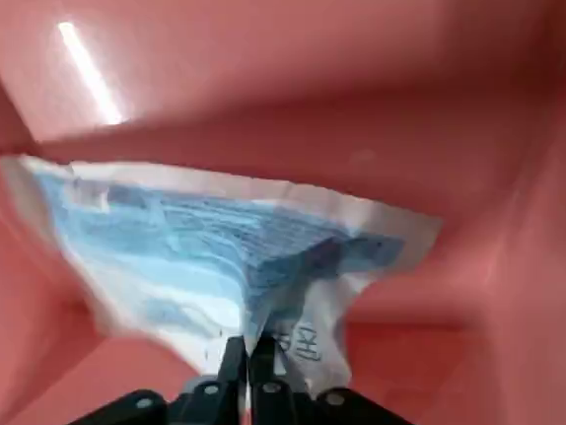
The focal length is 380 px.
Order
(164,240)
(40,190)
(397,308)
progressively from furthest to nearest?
1. (397,308)
2. (40,190)
3. (164,240)

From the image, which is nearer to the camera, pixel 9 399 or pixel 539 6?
pixel 539 6

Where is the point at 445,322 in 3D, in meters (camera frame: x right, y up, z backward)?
(0.106, -0.072, -0.249)

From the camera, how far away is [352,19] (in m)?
0.14

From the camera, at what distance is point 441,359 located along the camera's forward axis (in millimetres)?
237

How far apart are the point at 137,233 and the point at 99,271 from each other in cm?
4.1

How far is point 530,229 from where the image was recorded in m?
0.19

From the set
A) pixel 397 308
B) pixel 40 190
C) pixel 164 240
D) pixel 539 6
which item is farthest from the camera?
pixel 397 308

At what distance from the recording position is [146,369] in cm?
25.5

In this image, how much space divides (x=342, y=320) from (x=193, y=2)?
0.14 m

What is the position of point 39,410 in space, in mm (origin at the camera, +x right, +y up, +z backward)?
(-160, -131, -244)

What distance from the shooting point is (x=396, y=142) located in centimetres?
17.2

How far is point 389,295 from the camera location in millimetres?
240

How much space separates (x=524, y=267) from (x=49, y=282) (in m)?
0.31

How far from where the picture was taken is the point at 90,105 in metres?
0.18

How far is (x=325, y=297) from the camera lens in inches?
6.12

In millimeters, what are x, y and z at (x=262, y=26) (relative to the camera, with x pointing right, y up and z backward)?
(-8, 72, -148)

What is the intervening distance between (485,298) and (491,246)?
0.140 ft

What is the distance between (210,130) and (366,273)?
0.10 m

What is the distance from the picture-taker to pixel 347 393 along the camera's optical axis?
4.03 inches

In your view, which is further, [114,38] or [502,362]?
[502,362]

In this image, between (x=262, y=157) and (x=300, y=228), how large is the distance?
1.90 inches

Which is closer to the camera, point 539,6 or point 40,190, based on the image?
point 539,6
